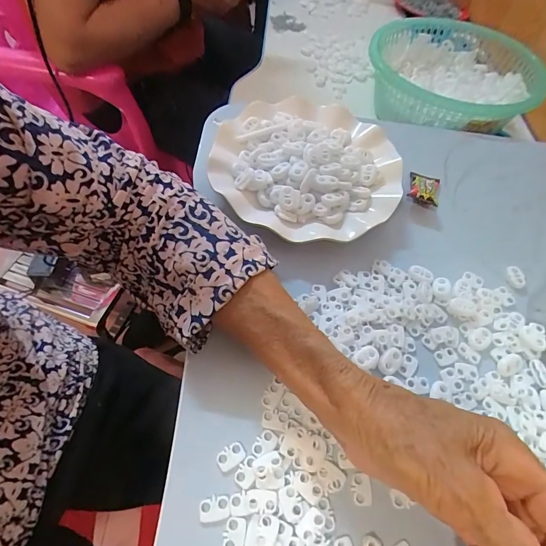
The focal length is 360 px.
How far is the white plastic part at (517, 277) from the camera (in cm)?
33.1
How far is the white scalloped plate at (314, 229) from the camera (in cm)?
36.3
